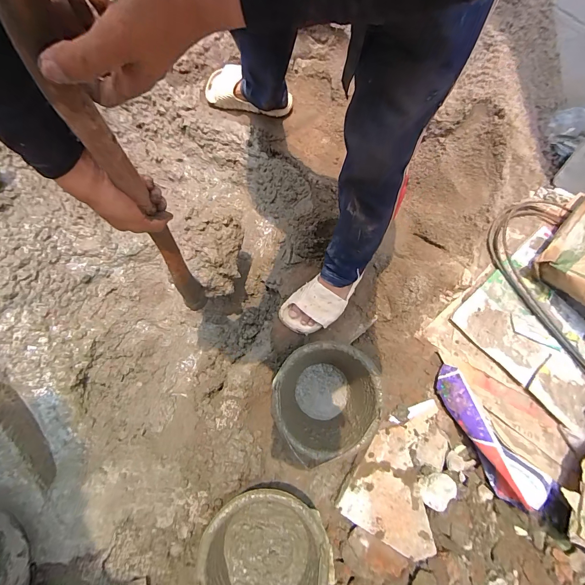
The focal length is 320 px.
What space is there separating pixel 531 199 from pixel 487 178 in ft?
0.64

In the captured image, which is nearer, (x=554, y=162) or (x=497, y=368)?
(x=497, y=368)

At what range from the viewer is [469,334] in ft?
3.14

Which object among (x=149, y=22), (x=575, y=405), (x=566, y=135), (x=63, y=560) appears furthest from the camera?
(x=566, y=135)

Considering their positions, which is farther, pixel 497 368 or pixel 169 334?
pixel 169 334

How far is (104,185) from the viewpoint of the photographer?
0.41 metres

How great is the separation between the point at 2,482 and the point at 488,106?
158.7 centimetres

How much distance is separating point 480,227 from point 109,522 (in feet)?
4.15

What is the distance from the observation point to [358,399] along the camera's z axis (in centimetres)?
84.4

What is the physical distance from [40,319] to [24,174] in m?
0.53

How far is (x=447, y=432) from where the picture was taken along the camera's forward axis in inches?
34.32

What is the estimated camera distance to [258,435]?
0.84 meters

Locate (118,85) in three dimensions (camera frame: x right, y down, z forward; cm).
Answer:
(-15.8, -18.9, 29.5)

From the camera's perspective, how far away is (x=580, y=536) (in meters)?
0.72

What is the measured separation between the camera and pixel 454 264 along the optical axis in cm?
97.0

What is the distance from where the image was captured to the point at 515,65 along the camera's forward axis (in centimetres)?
95.2

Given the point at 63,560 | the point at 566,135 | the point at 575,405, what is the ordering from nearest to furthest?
the point at 63,560 → the point at 575,405 → the point at 566,135

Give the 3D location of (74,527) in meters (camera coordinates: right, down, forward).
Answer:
(-0.487, 0.525, 0.724)

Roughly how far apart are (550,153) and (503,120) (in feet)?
1.15

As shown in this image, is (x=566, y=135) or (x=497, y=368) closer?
(x=497, y=368)

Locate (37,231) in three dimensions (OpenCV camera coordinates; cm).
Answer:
(-83.4, -19.9, 105.9)

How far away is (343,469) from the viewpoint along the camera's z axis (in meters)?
0.85

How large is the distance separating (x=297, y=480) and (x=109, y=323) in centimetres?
75.0
